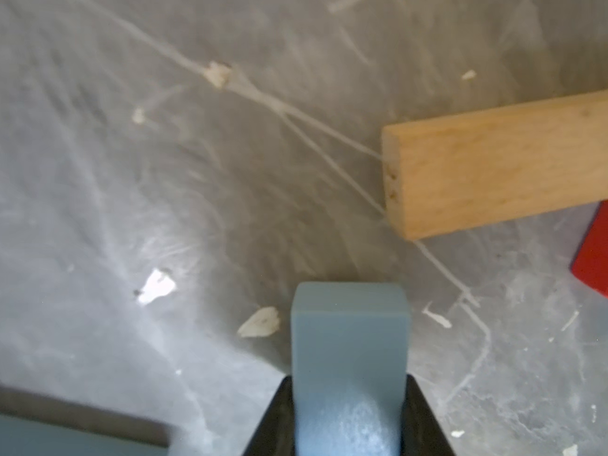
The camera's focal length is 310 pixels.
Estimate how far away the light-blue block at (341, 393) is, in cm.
7.8
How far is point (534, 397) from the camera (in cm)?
13.0
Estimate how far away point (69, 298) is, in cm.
8.0
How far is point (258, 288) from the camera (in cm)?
8.9
